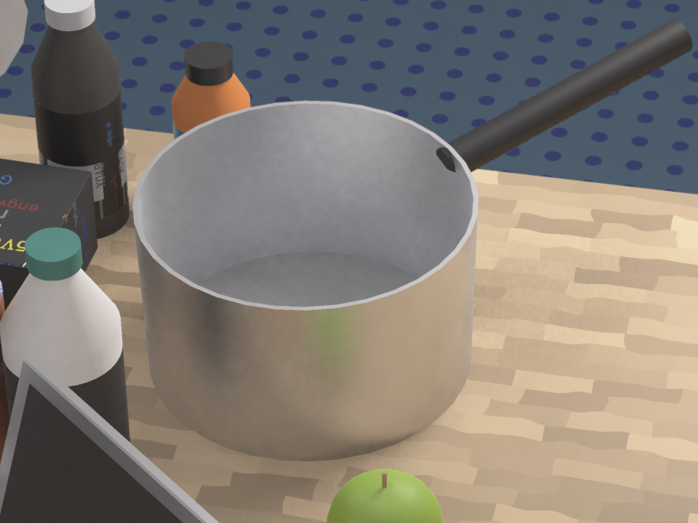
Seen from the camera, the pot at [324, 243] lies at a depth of six feet.
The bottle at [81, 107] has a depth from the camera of six feet.
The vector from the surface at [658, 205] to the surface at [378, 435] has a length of one foot.
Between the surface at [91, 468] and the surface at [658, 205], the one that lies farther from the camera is the surface at [658, 205].
